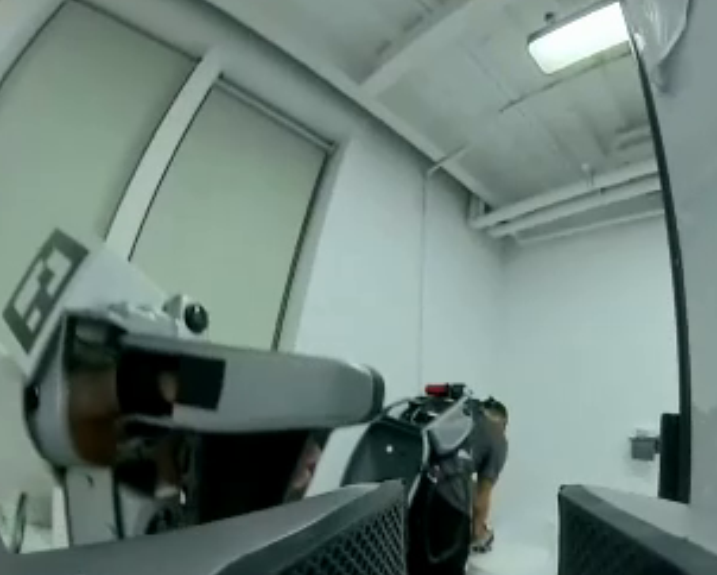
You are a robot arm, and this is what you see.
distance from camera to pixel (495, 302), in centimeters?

255.8cm from the camera.

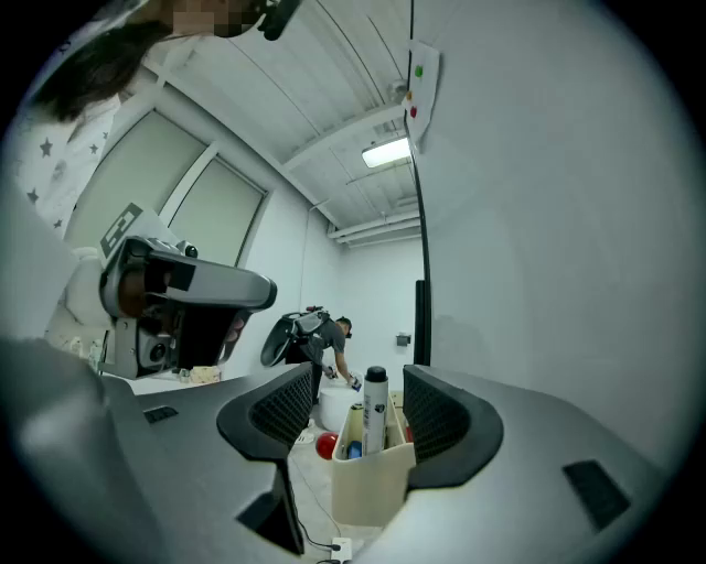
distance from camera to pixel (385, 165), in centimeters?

165.8cm from the camera.

